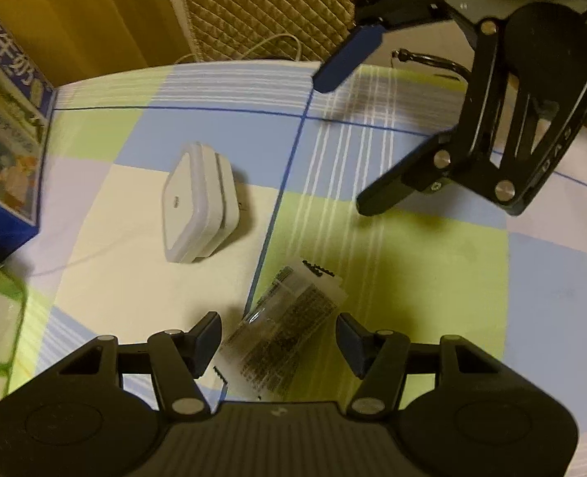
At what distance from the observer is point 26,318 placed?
0.202 metres

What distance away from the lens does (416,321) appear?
0.574ft

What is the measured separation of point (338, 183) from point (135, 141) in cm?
19.9

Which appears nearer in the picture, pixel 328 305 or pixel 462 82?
pixel 328 305

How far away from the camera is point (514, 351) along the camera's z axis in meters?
0.155

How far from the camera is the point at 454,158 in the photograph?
96 millimetres

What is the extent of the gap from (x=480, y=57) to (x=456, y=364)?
108 millimetres

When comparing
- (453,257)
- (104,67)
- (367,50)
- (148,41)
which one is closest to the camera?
(367,50)

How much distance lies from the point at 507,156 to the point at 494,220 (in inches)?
5.39

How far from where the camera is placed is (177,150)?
250 millimetres

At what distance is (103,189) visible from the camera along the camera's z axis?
0.245m

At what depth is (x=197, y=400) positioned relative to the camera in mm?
61

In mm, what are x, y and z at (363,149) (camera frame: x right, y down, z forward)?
(54, -69, 228)

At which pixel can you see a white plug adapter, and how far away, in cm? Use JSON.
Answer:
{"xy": [198, 205], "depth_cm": 15.9}

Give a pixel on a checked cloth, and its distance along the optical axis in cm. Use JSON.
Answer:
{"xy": [390, 246], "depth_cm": 19.6}

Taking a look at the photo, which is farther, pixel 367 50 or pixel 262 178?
pixel 262 178

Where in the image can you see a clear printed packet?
(287, 328)

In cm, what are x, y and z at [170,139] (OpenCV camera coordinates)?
(-11.2, -9.2, 25.7)

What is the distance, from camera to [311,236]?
205mm

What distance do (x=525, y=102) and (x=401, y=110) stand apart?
18.4cm
